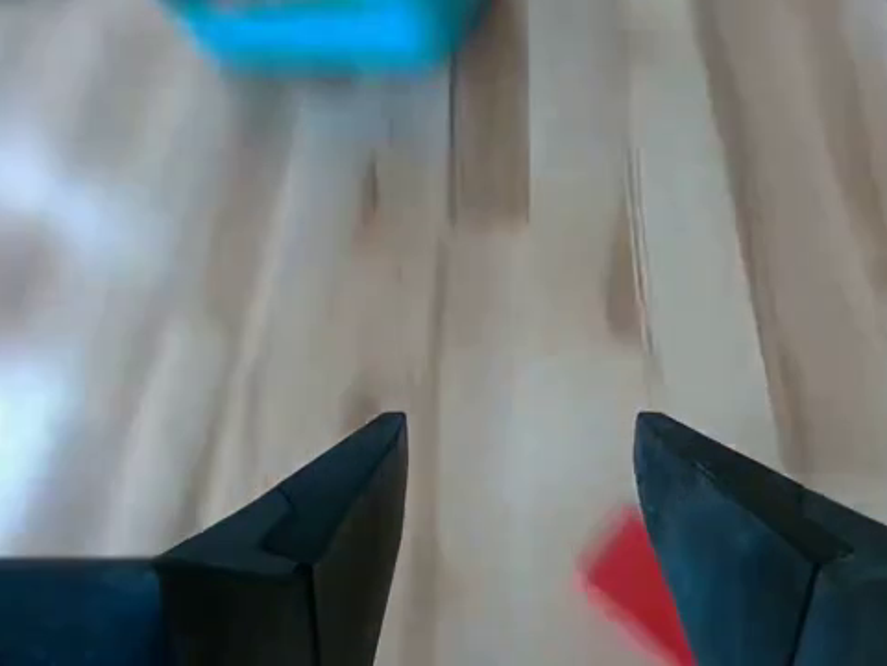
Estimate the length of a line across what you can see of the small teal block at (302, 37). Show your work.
Actual size ≈ 15.8 cm
Edge pixels: (194, 37), (461, 37)
Size in pixels = 461 - 194 = 267 px
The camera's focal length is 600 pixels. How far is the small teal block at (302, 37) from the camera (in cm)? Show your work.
Depth = focal length * actual size / size in pixels = 600 * 15.8 / 267 = 35.5 cm
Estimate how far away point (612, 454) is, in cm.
22.1
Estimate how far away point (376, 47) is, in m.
0.325
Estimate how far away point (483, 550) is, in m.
0.214
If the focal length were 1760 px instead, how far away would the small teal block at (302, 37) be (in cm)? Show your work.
Depth = focal length * actual size / size in pixels = 1760 * 15.8 / 267 = 104.1 cm
